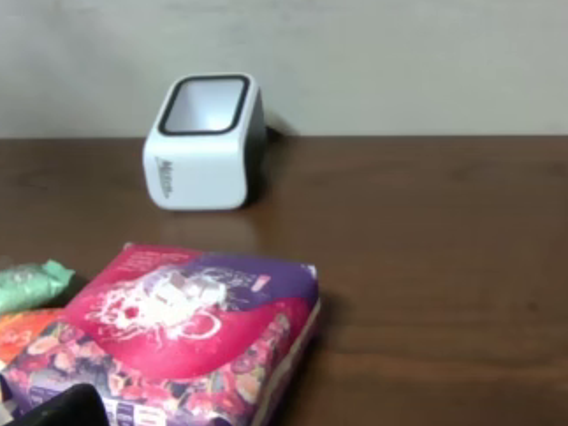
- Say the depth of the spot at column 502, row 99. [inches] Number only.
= 21.3
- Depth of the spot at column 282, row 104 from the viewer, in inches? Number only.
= 23.9
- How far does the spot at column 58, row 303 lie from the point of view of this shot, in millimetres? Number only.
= 418
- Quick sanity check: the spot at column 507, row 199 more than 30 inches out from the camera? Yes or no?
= No.
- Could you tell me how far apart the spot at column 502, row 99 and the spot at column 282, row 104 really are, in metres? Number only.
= 0.225
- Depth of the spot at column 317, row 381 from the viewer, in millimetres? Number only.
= 320
